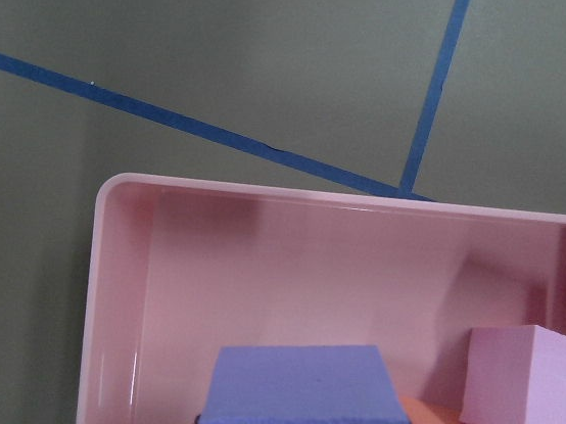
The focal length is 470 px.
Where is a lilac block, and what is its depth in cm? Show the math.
Location: (316, 383)
Edge pixels: (211, 384), (391, 384)
Size in the image = 391 − 211 = 180 px
Physical size ≈ 4.8 cm
Depth = focal length × physical size ÷ size in the image = 470 × 4.8 ÷ 180 = 12.5 cm
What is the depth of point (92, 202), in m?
0.318
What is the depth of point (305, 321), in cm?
32.6
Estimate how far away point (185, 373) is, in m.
0.320
